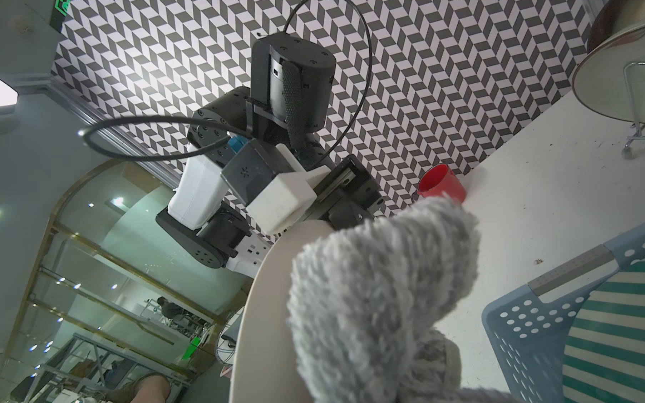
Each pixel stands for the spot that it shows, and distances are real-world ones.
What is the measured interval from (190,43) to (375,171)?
536mm

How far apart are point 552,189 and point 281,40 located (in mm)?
478

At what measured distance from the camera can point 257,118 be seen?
0.235 m

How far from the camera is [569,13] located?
47.7cm

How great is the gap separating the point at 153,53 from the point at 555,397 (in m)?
0.902

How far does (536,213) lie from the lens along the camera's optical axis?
387 mm

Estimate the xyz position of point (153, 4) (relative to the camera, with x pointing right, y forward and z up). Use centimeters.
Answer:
(-35.7, 53.4, 38.7)

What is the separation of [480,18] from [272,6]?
0.438 metres

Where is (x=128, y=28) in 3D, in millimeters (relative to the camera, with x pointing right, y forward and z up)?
(-429, 561, 358)

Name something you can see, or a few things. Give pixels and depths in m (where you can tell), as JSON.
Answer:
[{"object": "cloth", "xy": [372, 302]}, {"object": "red cup", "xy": [441, 183], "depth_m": 0.556}]

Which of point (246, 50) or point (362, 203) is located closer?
point (362, 203)

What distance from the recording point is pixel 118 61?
1.967ft

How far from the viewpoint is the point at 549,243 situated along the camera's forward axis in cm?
34.0

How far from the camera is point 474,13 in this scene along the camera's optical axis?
19.43 inches

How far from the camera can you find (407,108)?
60.2cm

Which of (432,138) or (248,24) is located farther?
(432,138)

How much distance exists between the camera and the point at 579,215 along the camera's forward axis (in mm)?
332

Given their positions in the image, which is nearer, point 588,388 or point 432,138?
point 588,388
